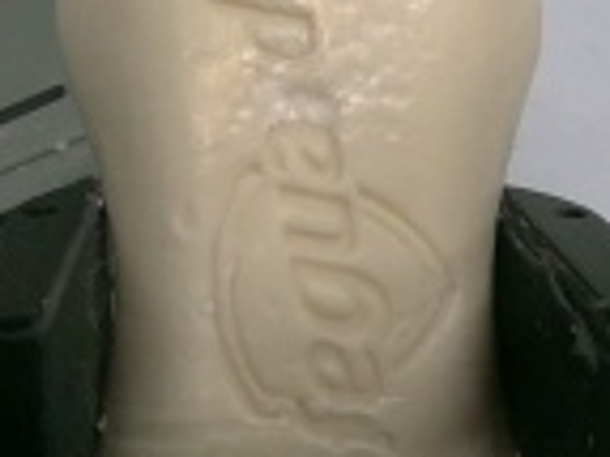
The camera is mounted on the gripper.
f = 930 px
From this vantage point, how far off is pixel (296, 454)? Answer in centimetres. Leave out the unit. 7.9
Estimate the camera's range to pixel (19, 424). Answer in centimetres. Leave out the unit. 7.1
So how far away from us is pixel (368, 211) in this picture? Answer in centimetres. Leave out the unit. 8.2
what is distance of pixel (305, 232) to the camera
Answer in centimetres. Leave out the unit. 8.1
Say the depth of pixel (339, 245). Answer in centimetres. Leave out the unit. 8.2
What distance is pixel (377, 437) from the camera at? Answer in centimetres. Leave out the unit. 8.1
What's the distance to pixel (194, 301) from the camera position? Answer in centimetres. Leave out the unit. 8.2
